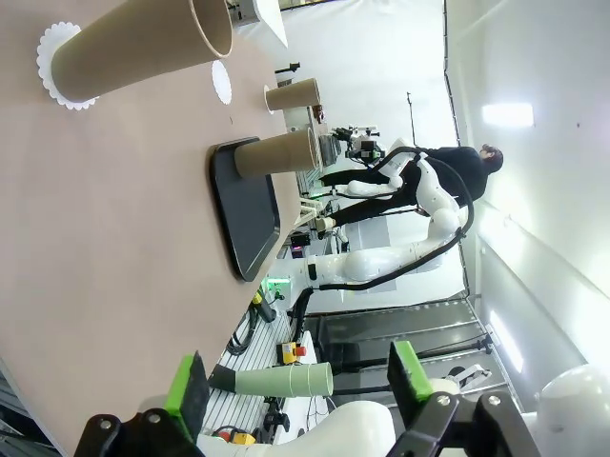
Of pixel column 141, row 124 and pixel column 380, row 23, which sits deeper in the scene? -> Pixel column 380, row 23.
Of pixel column 255, row 334 and pixel column 149, row 307, which sits deeper in the scene? -> Pixel column 255, row 334.
Of pixel column 114, row 357 and pixel column 429, row 304, which sits deeper in the scene? -> Pixel column 429, row 304.
Please give distance of pixel column 141, row 124 from pixel column 403, row 56. -> Roughly 2.925 metres.
Less than 2 metres from the camera: is that where pixel column 403, row 56 is? (Y/N) -> N.
